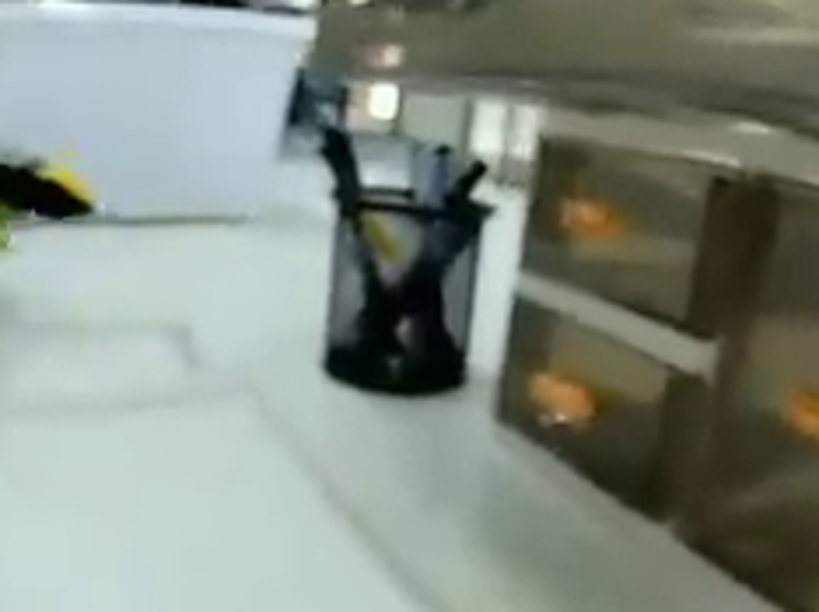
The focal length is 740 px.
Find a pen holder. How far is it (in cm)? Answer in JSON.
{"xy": [407, 257], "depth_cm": 37.0}
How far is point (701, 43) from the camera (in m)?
0.11
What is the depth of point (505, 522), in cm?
27.1
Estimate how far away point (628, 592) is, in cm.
23.5
